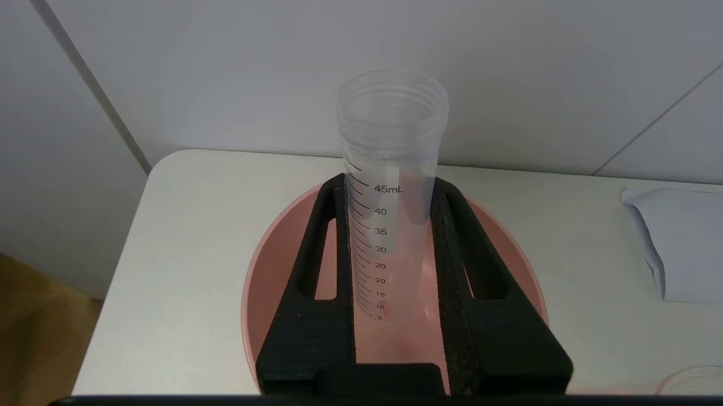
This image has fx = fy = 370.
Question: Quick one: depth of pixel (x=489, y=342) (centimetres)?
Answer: Roughly 6.8 cm.

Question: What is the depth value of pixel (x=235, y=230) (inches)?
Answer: Pixel (x=235, y=230) sits about 10.5 in away.

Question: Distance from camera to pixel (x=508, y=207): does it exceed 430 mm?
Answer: No.

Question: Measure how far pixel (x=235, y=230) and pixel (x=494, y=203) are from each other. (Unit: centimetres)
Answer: It's about 20.9 cm.

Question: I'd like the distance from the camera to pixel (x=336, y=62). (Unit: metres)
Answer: Pixel (x=336, y=62) sits about 0.224 m away.

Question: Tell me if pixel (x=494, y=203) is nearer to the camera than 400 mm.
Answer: Yes.

